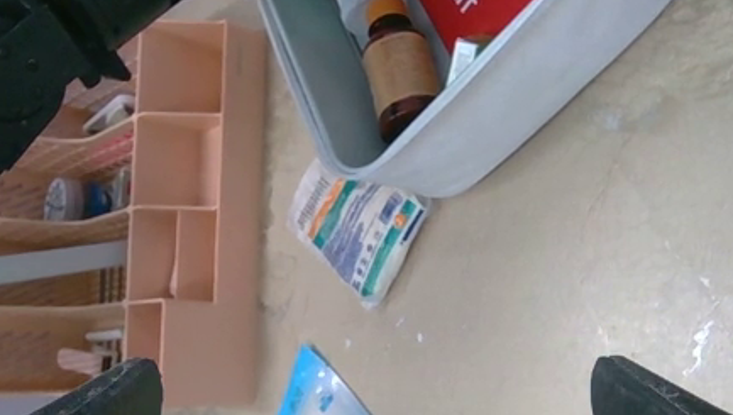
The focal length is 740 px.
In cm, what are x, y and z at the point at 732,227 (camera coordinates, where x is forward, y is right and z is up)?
(35.5, 17.8, -1.0)

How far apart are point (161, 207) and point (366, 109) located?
0.218 m

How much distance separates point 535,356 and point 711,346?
10.2 centimetres

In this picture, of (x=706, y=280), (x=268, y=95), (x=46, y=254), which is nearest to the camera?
(x=706, y=280)

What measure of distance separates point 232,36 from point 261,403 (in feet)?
1.030

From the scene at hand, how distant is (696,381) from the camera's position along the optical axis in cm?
35.3

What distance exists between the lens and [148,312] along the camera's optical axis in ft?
2.003

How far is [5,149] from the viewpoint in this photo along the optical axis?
38.2cm

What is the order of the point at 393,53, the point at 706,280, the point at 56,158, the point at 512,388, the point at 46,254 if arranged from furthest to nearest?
the point at 56,158
the point at 46,254
the point at 393,53
the point at 512,388
the point at 706,280

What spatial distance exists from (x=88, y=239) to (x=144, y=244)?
13.8 cm

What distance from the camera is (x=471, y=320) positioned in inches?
18.13

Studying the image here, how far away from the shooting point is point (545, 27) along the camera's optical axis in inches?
14.69

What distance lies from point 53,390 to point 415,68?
531mm

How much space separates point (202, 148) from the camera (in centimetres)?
67.7

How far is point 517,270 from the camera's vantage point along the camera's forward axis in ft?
1.451

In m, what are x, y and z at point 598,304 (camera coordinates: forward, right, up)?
(0.399, 0.128, -0.053)

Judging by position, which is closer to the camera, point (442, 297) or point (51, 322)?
point (442, 297)

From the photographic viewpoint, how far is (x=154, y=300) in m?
0.580

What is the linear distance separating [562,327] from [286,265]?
26.5cm

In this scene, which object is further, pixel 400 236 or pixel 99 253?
pixel 99 253

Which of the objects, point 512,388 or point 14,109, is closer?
point 14,109

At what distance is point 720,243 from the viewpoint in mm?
357

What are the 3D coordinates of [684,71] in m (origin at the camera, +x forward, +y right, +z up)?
(0.387, 0.165, 0.070)
